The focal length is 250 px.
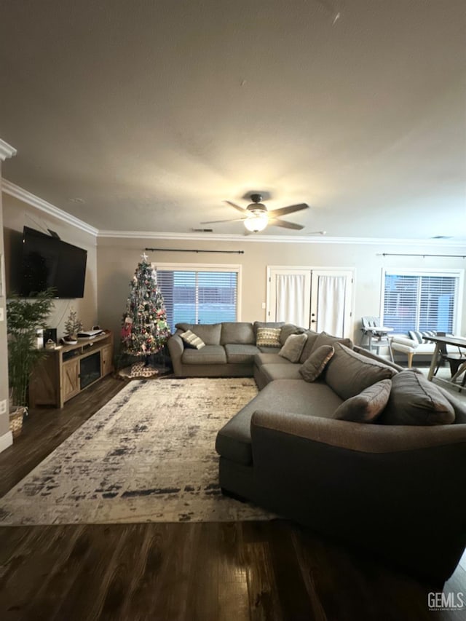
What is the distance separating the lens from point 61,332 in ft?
13.3

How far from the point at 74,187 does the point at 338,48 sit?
3013 millimetres

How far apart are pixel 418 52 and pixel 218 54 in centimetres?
106

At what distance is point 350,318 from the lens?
18.7ft

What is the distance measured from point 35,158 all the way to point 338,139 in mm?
2781

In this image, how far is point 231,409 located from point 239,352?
142 centimetres

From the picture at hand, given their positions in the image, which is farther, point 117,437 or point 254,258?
point 254,258

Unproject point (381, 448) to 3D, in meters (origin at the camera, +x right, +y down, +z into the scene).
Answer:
(0.72, 0.67, 1.20)

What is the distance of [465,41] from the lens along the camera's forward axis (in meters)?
1.24

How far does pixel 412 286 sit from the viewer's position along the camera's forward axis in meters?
5.78

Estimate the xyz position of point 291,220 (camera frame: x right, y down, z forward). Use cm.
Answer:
(101, -154, 423)

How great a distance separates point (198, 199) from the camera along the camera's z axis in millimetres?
3332

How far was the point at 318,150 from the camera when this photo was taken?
219 cm

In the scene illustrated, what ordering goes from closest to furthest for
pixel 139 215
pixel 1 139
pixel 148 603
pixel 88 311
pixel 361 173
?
pixel 148 603
pixel 1 139
pixel 361 173
pixel 139 215
pixel 88 311

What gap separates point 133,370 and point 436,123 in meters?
4.84

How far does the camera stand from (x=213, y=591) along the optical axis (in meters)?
1.18

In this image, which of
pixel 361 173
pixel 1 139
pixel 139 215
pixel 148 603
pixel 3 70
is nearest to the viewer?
pixel 148 603

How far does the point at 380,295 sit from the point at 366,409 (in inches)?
204

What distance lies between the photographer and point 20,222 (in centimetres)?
317

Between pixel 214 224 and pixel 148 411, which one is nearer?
pixel 148 411

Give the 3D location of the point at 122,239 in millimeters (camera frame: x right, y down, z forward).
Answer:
(-2358, -1510, 5266)

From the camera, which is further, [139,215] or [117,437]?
[139,215]

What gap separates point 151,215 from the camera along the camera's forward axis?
407 centimetres
